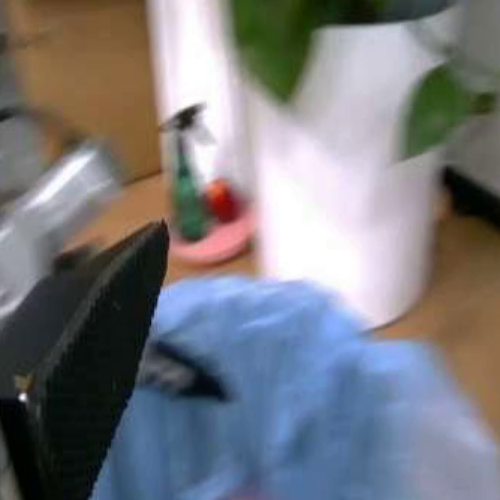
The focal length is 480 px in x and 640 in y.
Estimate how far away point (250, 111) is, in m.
0.831
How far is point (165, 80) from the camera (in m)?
1.093
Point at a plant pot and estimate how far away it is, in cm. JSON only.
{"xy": [345, 210], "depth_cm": 77.3}
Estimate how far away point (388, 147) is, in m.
0.734
